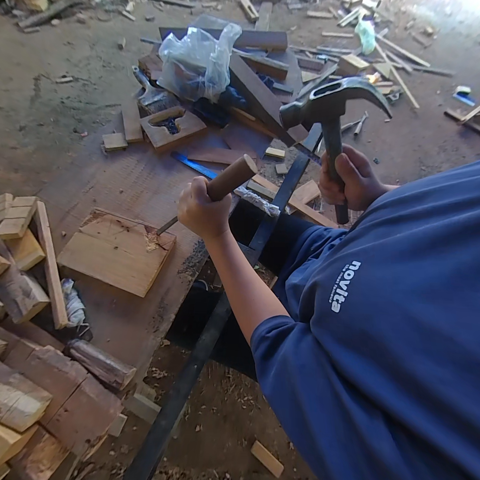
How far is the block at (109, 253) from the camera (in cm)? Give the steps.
Edge pixels: (73, 234), (161, 268)
Real size ≈ 19.4 cm
Size in pixels = √((161 − 73)² + (268 − 234)²) = 94 px
Focal length ≈ 200 px
Distance = focal length × real size / size in pixels = 200 × 19.4 / 94 = 41.3 cm
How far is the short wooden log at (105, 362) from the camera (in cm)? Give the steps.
Edge pixels: (66, 346), (130, 381)
Real size ≈ 12.3 cm
Size in pixels = √((130 − 66)² + (381 − 346)²) = 73 px
Distance = focal length × real size / size in pixels = 200 × 12.3 / 73 = 33.7 cm
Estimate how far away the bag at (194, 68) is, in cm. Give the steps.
Edge pixels: (158, 53), (232, 53)
Real size ≈ 19.6 cm
Size in pixels = 232 − 158 = 74 px
Distance = focal length × real size / size in pixels = 200 × 19.6 / 74 = 53.0 cm
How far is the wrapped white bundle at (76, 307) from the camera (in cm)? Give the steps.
Edge pixels: (67, 278), (79, 336)
Real size ≈ 10.8 cm
Size in pixels = √((79 − 67)² + (336 − 278)²) = 59 px
Distance = focal length × real size / size in pixels = 200 × 10.8 / 59 = 36.6 cm
